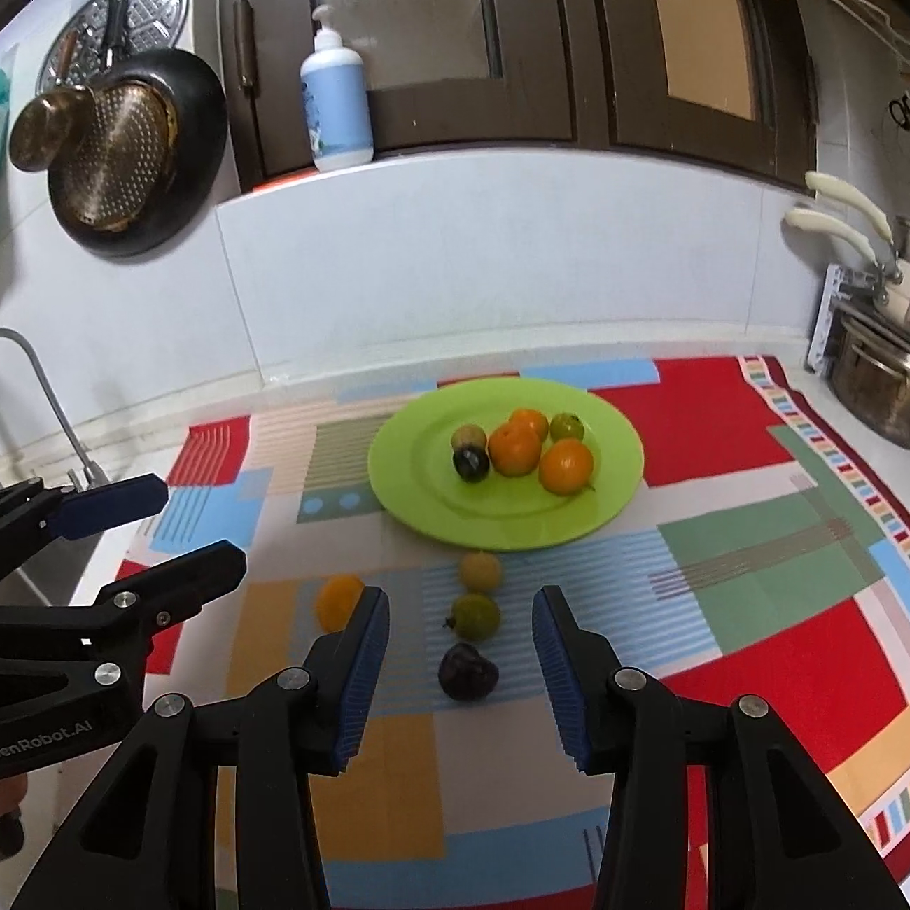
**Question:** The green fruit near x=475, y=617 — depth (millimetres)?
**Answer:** 224 millimetres

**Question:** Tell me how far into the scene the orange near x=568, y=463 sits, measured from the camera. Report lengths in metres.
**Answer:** 0.291 metres

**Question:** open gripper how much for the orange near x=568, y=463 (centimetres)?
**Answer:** 3.9 centimetres

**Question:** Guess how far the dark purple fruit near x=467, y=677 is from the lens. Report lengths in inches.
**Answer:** 7.7 inches

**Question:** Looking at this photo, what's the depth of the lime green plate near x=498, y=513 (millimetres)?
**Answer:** 304 millimetres

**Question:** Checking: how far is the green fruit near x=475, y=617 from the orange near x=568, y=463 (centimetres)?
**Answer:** 12.8 centimetres

